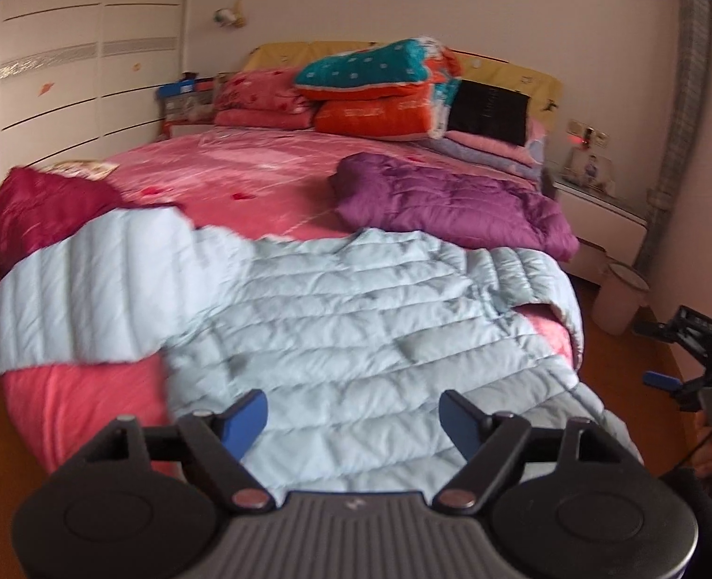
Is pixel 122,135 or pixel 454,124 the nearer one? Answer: For pixel 122,135 versus pixel 454,124, closer to the camera is pixel 454,124.
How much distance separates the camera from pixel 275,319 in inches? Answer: The range from the camera to pixel 275,319 is 13 in.
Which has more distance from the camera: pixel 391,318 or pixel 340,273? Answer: Comparing pixel 391,318 and pixel 340,273, the more distant object is pixel 340,273.
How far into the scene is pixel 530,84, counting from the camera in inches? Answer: From the viewpoint of this photo, pixel 530,84 is 55 in away.
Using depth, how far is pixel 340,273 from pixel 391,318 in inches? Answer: Pixel 391,318 lies at a distance from pixel 340,273 of about 4 in.
